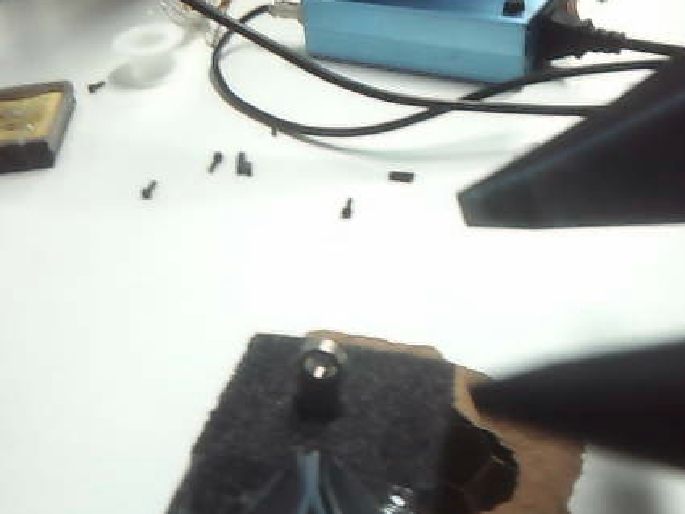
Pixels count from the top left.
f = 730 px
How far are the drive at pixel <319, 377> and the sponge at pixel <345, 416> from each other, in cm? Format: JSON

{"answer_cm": 1.4}

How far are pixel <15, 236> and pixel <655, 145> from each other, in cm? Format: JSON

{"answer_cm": 29.0}

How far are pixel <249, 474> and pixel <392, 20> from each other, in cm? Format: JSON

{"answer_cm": 31.3}

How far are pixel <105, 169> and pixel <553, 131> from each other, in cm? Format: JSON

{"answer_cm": 23.2}

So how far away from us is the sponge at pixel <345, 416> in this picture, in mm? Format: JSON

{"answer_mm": 214}

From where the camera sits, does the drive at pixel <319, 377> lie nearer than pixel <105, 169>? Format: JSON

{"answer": true}

